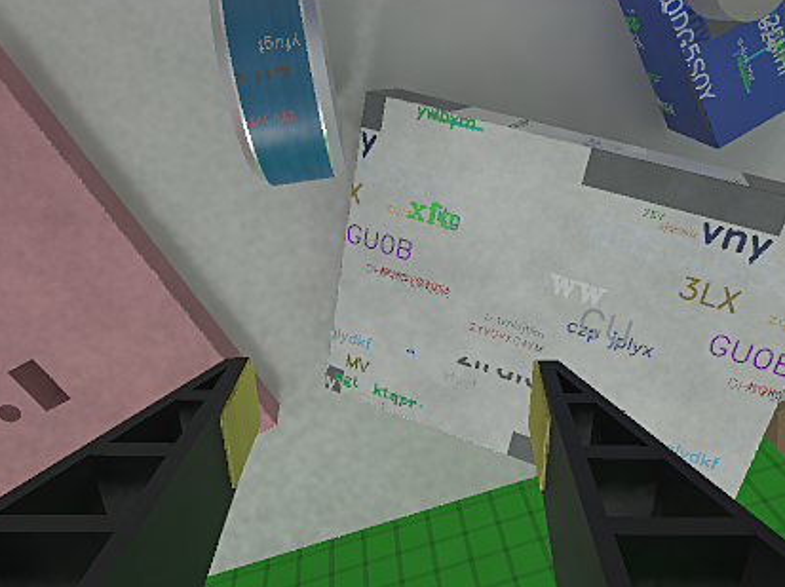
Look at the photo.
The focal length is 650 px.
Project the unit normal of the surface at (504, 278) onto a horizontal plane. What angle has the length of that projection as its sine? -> 28 deg.
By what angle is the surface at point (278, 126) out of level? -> 18 deg.
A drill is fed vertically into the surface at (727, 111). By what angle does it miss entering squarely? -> 0 deg.
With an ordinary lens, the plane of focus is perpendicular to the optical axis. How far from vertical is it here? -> 65 deg.
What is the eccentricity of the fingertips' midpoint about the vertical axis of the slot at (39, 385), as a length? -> 0.187 m.
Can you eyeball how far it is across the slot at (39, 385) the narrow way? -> 0.014 m.
